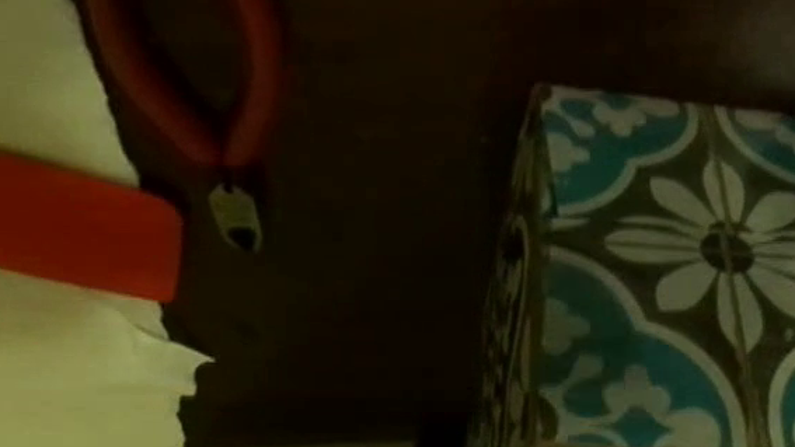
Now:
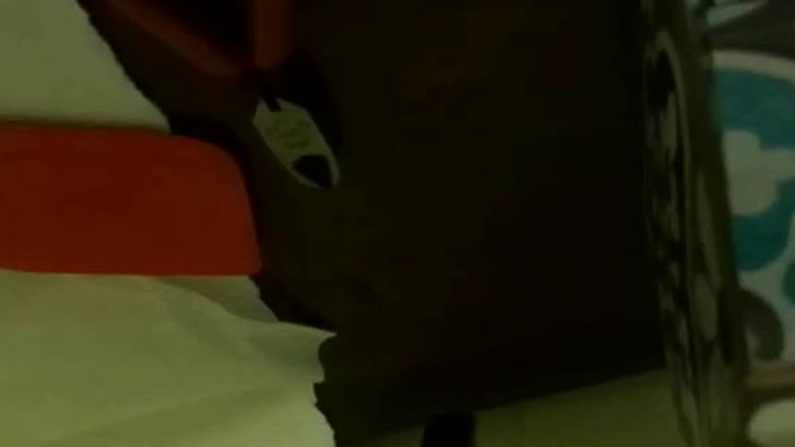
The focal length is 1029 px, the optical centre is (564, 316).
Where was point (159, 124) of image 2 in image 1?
[132, 181]
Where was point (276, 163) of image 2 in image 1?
[215, 227]
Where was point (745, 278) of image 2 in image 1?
[542, 390]
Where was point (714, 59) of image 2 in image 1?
[550, 250]
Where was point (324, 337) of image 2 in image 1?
[203, 360]
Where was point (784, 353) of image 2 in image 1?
[555, 437]
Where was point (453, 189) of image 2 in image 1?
[341, 271]
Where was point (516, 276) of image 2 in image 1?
[371, 344]
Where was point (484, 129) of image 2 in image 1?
[377, 235]
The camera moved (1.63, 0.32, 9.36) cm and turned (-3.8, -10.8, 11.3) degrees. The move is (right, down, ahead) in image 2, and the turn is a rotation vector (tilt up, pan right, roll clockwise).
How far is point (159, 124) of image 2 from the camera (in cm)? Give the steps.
Match in image 1: (132, 181)
Lens distortion: small
Without the rotation = (132, 181) rotated by (3.8, 10.8, -11.3) degrees = (319, 186)
Parallax in x = 319 - 159 = 160 px
Pixels from centre = 319 - 564 = -245 px
Depth = (focal length * move right - pixels from centre * move ahead) / parallax = (1029 * 1.63 - (-245) * 9.36) / 160 = (1677.27 - (-2293.2)) / 160 = 3970.47 / 160 = 24.8 cm
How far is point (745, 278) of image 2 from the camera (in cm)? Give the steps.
Match in image 1: (542, 390)
Lens distortion: small
Without the rotation = (542, 390) rotated by (3.8, 10.8, -11.3) degrees = (745, 306)
Parallax in y = 306 - 278 = 28 px
Pixels from centre = 306 - 316 = -10 px
Depth = (focal length * move down - pixels from centre * move ahead) / parallax = (1029 * 0.32 - (-10) * 9.36) / 28 = (329.28 - (-93.6)) / 28 = 422.88 / 28 = 15.1 cm
